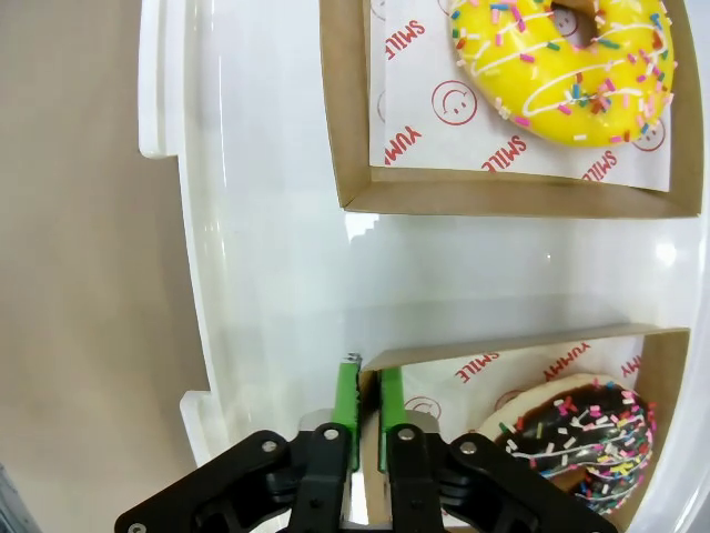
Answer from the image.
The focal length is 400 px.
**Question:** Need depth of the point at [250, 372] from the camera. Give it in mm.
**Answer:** 172

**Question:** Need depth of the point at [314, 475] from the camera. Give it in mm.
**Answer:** 86

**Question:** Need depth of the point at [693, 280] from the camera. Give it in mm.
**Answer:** 150

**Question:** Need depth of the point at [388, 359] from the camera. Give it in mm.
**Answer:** 158

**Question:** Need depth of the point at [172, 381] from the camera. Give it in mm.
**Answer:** 187

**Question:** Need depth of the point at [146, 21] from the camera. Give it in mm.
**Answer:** 117

